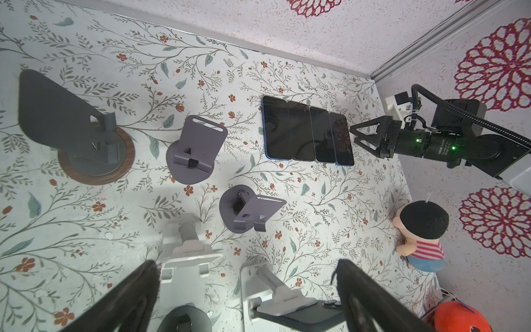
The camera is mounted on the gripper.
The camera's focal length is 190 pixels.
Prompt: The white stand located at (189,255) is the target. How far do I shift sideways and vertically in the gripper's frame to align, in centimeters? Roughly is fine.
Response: 6cm left; 9cm down

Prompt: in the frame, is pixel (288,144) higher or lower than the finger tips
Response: higher

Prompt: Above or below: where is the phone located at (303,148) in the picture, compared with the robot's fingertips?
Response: above

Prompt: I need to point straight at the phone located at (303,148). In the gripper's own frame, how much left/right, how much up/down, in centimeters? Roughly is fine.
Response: 14cm right; 8cm down

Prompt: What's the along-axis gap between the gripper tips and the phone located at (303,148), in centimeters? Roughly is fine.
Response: 37cm

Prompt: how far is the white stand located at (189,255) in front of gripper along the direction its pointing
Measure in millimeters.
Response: 79mm

